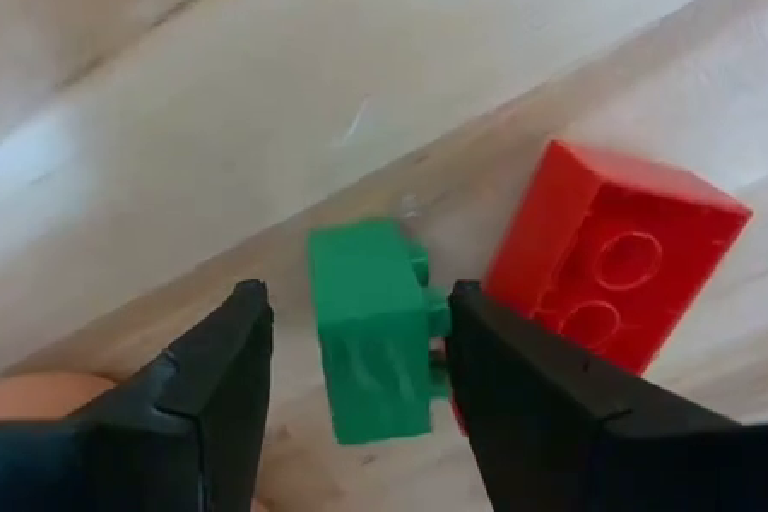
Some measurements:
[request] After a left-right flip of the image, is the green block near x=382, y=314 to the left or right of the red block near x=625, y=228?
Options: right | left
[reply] right
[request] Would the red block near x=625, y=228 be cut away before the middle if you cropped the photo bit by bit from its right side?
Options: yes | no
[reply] yes
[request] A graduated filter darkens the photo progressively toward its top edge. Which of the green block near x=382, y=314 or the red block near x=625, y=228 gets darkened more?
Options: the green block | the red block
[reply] the red block
